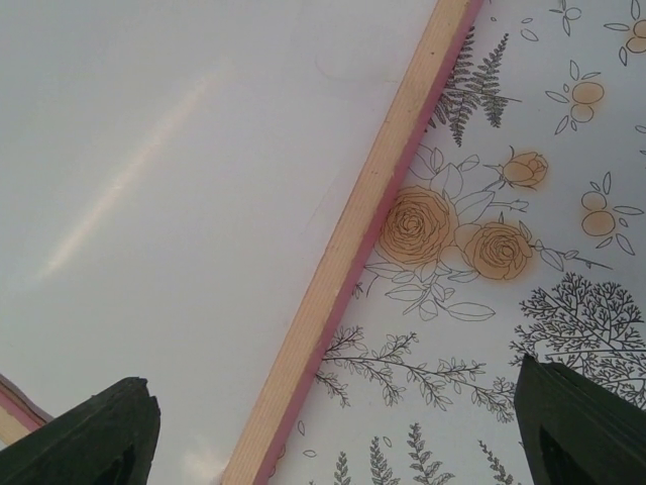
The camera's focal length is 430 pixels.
Input: Report the depth value at the point at (603, 78). Report lengths in inches. Answer in a sentence.
Output: It's about 7.7 inches away.
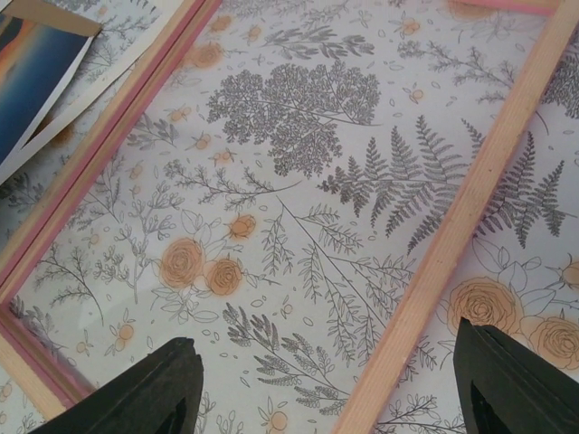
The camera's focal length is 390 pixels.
Input: Report the depth value at the point at (481, 398). Report lengths in inches. Answer in a sentence.
Output: It's about 3.3 inches away.
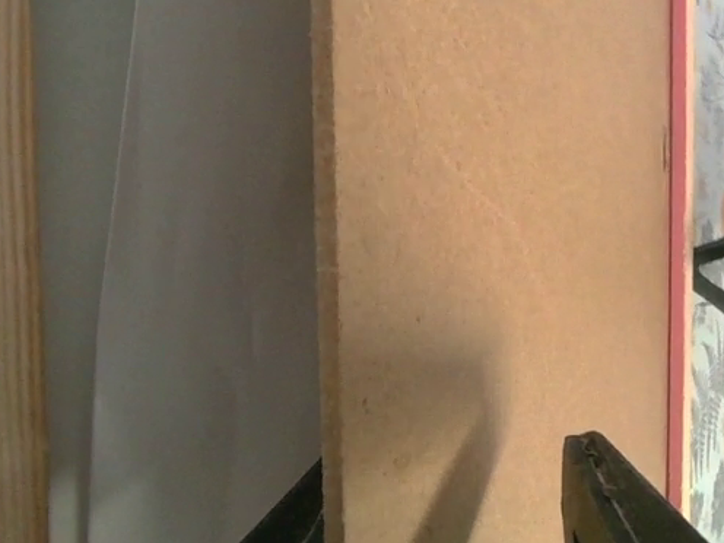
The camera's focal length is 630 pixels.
Input: Report the depth value at the point at (702, 473). Report lengths in inches. Answer in a sentence.
Output: It's about 17.0 inches away.
